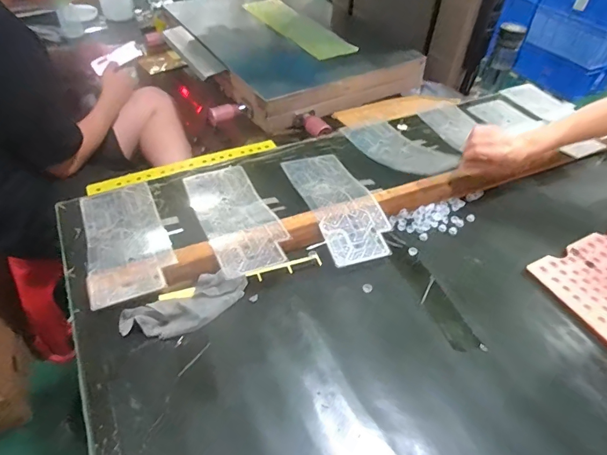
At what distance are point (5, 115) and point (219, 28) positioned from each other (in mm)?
689

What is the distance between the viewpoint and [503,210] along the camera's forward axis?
0.749 m

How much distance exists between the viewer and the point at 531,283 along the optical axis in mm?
638

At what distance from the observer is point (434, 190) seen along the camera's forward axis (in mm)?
740

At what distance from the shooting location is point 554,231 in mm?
706

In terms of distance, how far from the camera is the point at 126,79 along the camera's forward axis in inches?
46.38

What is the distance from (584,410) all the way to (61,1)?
197.7cm

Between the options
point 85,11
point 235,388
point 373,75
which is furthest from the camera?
point 85,11

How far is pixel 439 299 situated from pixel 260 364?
0.278m

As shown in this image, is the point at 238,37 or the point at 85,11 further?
the point at 85,11

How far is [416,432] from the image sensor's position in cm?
49.6

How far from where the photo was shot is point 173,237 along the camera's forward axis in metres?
0.666

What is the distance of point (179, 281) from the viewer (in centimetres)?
59.1

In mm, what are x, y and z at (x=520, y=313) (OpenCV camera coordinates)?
(316, 125, 600)

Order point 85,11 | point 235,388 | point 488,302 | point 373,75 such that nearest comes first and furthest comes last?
1. point 235,388
2. point 488,302
3. point 373,75
4. point 85,11

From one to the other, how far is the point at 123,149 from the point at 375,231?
848 millimetres

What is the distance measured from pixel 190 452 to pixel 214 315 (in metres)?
0.170

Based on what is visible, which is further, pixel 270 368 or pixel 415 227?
pixel 415 227

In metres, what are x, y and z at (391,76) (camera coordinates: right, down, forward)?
(0.227, -0.389, 1.063)

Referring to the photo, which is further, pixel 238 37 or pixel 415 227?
pixel 238 37

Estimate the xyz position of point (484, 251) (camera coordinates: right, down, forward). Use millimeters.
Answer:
(302, 41, 688)

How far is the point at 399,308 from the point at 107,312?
0.414 metres

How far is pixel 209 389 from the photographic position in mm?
512
